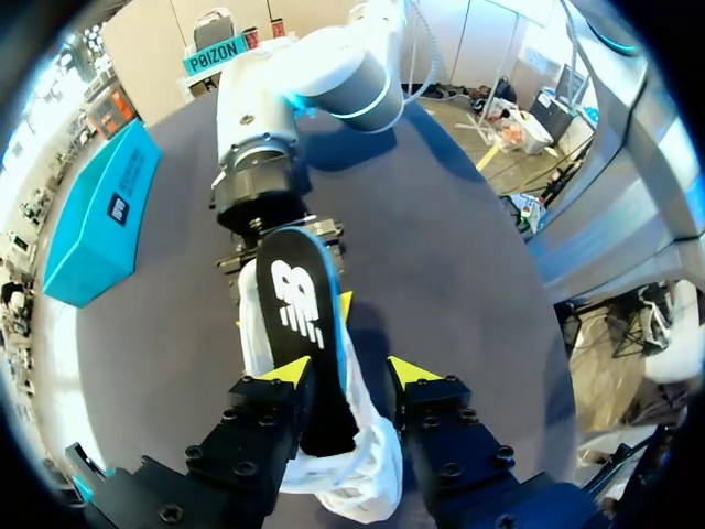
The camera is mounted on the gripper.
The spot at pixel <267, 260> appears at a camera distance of 14.7 centimetres.
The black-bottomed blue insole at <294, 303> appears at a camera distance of 14.5 centimetres.
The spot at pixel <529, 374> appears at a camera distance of 21.9 centimetres.
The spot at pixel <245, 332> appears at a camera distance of 16.7 centimetres.
